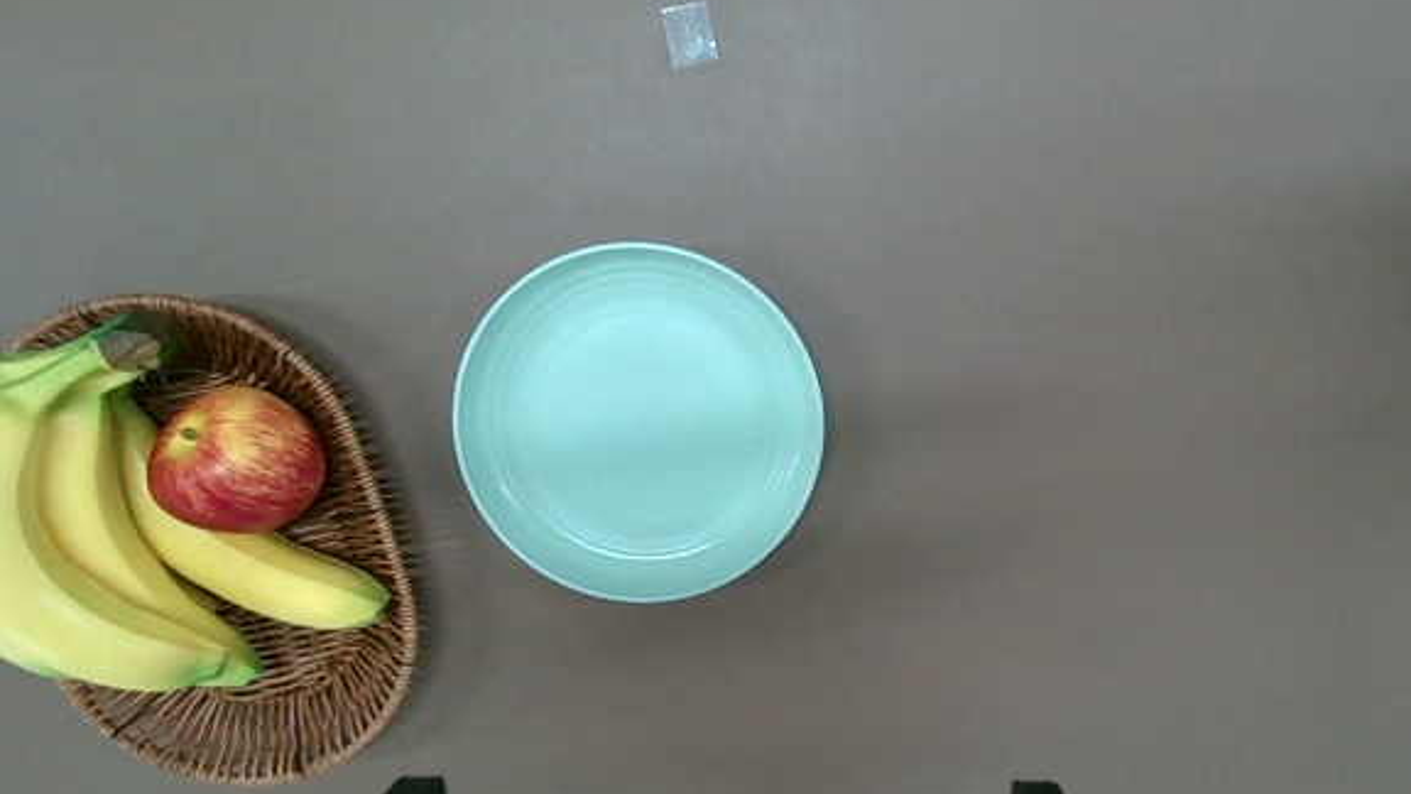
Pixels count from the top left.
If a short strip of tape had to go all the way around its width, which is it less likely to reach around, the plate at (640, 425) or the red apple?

the plate

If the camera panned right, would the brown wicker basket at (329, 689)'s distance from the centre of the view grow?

yes

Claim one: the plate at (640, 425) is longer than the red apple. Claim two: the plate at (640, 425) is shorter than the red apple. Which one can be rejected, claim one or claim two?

claim two

